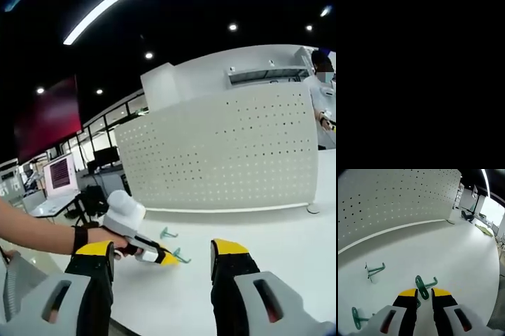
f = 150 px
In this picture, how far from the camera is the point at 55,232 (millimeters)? 177 mm
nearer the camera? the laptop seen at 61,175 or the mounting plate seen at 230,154 the mounting plate
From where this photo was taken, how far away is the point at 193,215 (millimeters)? 493 mm
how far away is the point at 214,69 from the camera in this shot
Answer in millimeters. 2275 mm
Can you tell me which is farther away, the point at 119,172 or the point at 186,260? the point at 119,172
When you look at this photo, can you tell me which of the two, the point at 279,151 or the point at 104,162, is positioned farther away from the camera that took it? the point at 104,162
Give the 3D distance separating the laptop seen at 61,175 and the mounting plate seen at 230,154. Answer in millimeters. 889 mm
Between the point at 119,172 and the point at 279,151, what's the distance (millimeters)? 2176 mm
